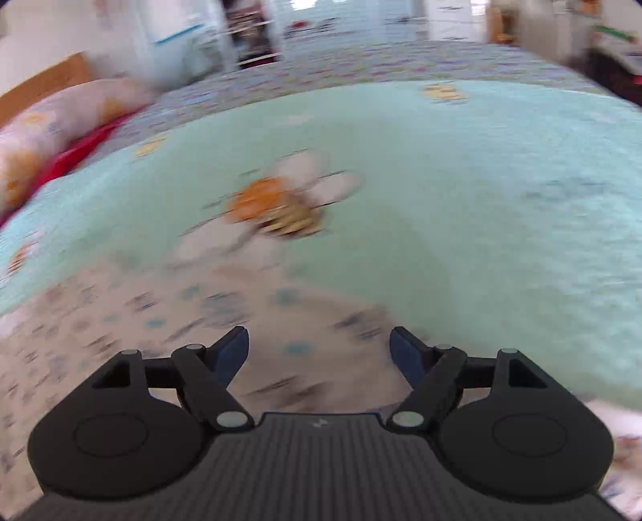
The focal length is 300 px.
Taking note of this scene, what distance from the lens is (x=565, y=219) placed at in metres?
0.18

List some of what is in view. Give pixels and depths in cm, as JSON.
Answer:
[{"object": "bedspread", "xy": [482, 221], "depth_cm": 19.6}]

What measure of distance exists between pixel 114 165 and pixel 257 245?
0.55 meters

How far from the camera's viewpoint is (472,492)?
3.6 cm

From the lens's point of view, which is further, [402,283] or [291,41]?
[291,41]

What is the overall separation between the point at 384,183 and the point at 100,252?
12.44 inches

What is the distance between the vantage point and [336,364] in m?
0.14

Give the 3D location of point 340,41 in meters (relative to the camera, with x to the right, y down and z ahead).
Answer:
(0.121, -1.484, 1.611)

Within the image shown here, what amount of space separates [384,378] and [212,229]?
0.19m

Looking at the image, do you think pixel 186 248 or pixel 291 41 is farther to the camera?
pixel 291 41

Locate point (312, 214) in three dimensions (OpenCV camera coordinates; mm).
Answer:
(-8, -38, 237)

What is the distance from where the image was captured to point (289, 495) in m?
0.04

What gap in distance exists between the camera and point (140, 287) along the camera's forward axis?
8.52 inches

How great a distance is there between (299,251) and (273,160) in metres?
0.16

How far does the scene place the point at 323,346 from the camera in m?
0.15

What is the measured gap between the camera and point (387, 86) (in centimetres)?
47.0

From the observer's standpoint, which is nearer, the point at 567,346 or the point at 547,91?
the point at 567,346

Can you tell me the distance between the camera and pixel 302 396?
134mm
